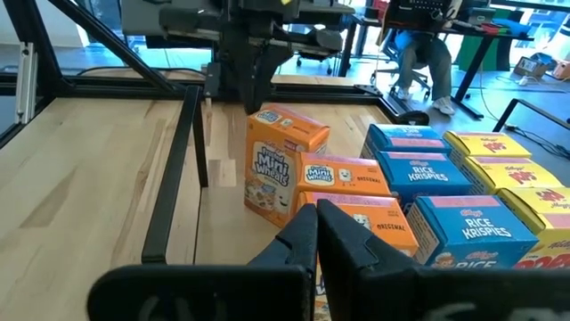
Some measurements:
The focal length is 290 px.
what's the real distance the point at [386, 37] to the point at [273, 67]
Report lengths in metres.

3.539 m.

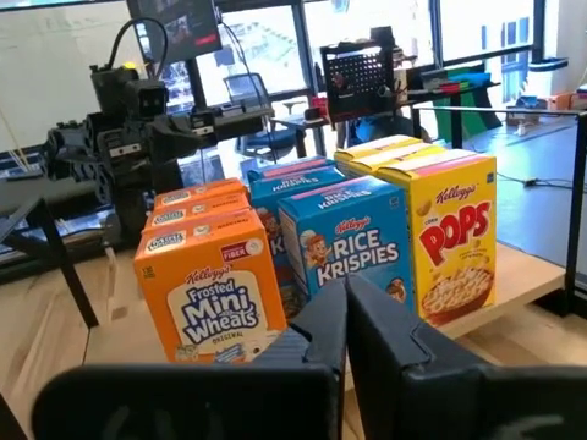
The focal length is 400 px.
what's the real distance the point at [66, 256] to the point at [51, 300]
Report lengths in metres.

0.253 m.

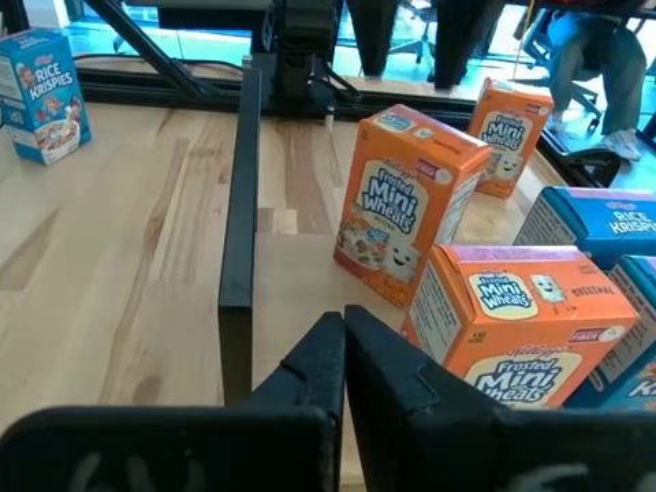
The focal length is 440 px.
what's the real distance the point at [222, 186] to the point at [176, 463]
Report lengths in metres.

0.477 m.

